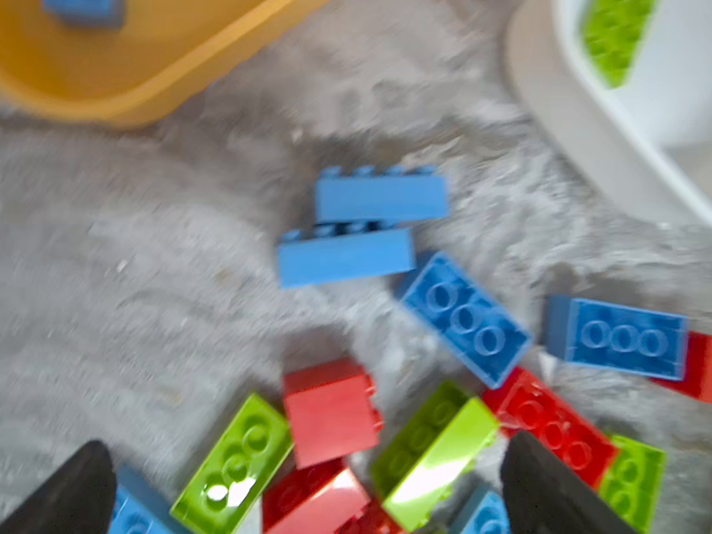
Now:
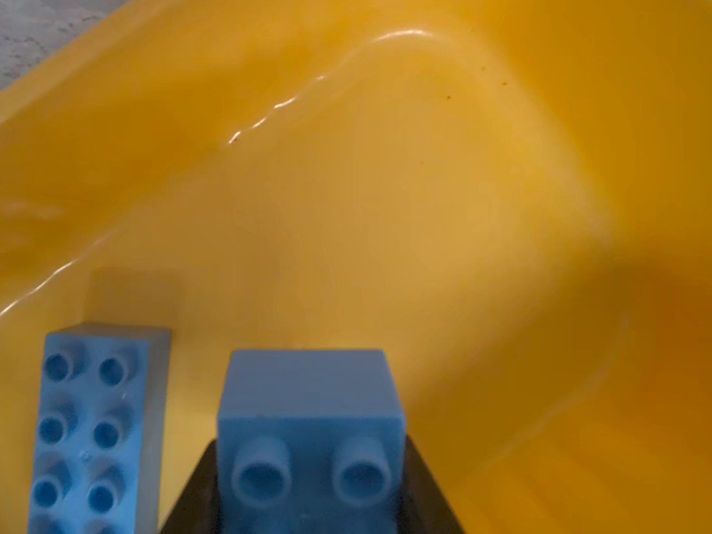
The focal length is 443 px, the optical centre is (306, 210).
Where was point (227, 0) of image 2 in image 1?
out of view
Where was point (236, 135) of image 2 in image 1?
out of view
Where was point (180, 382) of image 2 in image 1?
out of view
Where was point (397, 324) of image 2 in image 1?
out of view
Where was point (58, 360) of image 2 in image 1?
out of view
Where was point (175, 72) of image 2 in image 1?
out of view
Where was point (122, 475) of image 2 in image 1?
out of view
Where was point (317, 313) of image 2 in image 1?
out of view
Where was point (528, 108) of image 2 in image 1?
out of view
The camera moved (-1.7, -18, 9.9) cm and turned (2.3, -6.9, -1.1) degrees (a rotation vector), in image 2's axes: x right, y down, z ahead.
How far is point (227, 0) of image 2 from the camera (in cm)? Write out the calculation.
Same point in image 1: out of view, so can't triangulate
Estimated depth ≈ 10.2 cm
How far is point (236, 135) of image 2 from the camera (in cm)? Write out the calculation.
Same point in image 1: out of view, so can't triangulate
Estimated depth ≈ 15.1 cm
